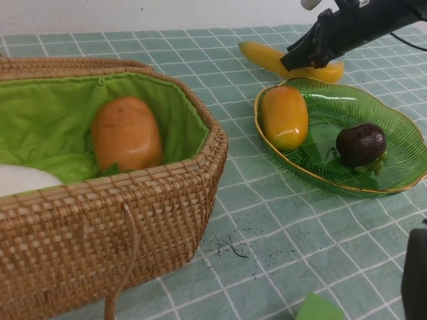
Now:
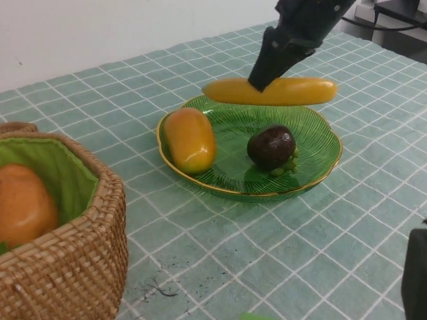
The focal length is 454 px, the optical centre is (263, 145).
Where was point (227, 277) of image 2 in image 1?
[296, 255]
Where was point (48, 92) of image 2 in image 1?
[160, 42]
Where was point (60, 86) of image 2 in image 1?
[172, 39]
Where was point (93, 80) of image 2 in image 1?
[202, 40]
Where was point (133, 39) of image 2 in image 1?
[245, 9]
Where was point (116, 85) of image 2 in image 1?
[222, 50]
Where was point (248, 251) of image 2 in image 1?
[320, 237]
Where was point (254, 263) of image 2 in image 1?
[323, 250]
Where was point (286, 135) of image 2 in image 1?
[379, 136]
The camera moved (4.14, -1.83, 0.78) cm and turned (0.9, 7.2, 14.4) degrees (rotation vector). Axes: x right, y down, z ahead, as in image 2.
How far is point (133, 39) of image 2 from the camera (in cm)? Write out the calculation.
Match in image 1: (245, 9)
Lens distortion: small
With the camera's turn undone = (245, 9) rotated by (-0.9, -7.2, -14.4) degrees = (155, 30)
Shift in x = 155 - 133 = 22 px
Pixels from centre = 155 - 263 = -108 px
Depth = (focal length * move right - pixels from centre * move ahead) / shift = (454 * 4.14 - (-108) * 0.78) / 22 = (1879.56 - (-84.24)) / 22 = 1963.8 / 22 = 89.3 cm
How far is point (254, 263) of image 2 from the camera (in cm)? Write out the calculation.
Match in image 1: (323, 250)
Lens distortion: small
With the camera's turn undone = (323, 250) rotated by (-0.9, -7.2, -14.4) degrees = (291, 245)
Shift in x = 291 - 254 = 37 px
Pixels from centre = 291 - 263 = 28 px
Depth = (focal length * move right - pixels from centre * move ahead) / shift = (454 * 4.14 - 28 * 0.78) / 37 = (1879.56 - 21.84) / 37 = 1857.72 / 37 = 50.2 cm
